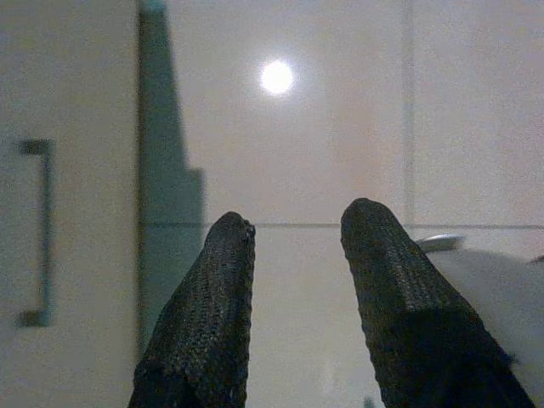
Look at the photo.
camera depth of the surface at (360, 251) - 8.4cm
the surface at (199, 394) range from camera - 5.4cm
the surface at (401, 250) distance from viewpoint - 7.4cm
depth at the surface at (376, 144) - 62.5cm
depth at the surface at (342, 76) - 63.6cm
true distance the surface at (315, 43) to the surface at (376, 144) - 21.8cm
